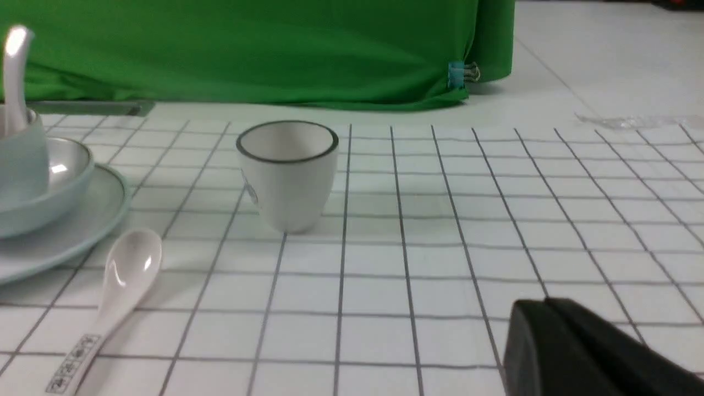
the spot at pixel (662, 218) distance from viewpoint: 432 millimetres
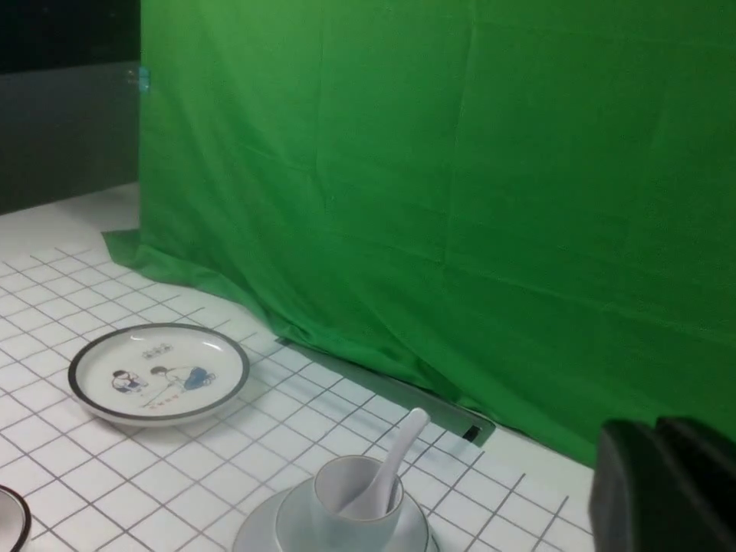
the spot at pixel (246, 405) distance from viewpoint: 775 millimetres
